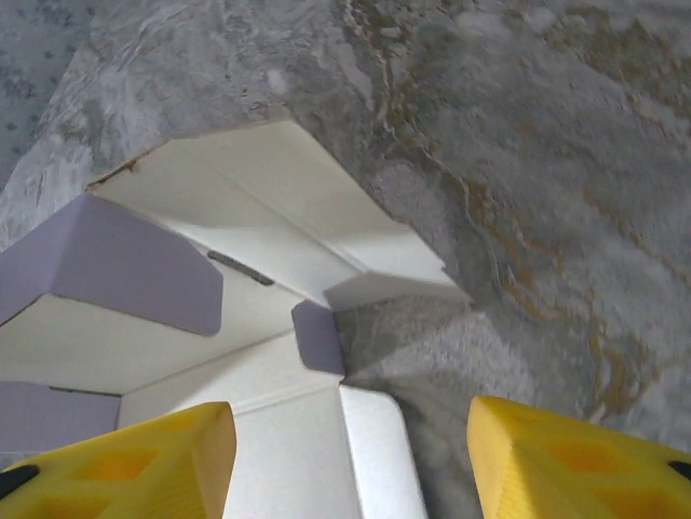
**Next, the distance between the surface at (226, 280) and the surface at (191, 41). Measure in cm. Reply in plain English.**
About 33.7 centimetres apart.

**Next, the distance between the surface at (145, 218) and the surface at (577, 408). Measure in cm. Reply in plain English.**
About 17.9 centimetres apart.

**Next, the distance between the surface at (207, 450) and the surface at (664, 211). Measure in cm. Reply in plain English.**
About 18.8 centimetres apart.

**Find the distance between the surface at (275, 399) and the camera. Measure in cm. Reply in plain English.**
24.2 centimetres, roughly.

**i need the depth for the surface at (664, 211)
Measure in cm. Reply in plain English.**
Depth: 17.0 centimetres.

